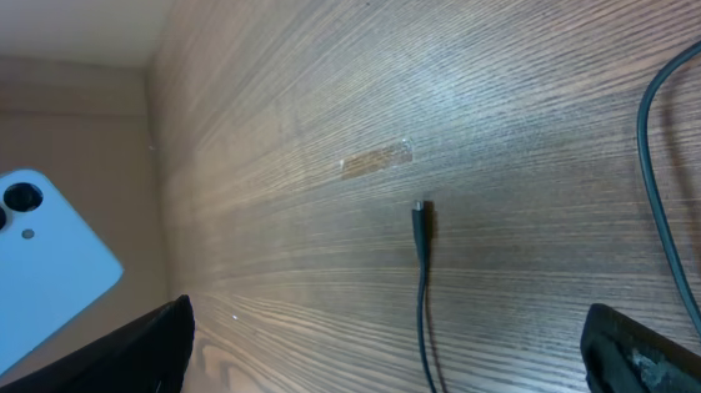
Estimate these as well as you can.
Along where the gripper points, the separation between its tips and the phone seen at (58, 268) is 0.08 m.
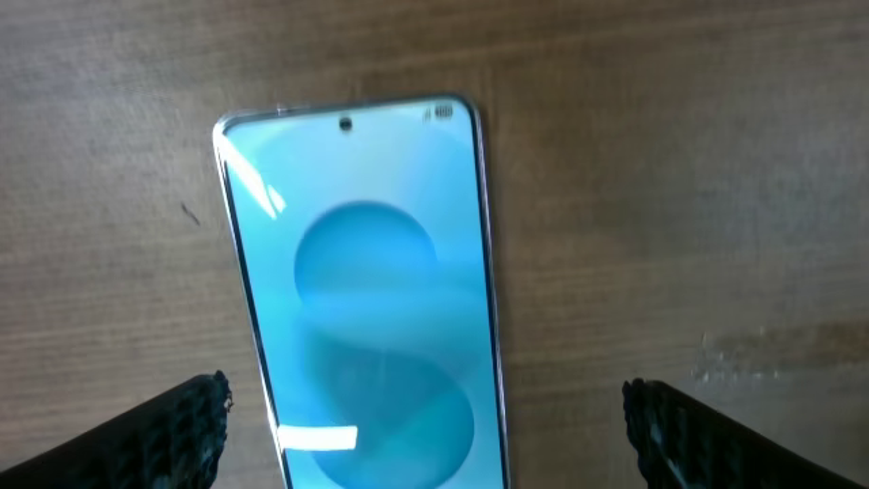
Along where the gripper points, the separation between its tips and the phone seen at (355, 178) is 0.05 m.
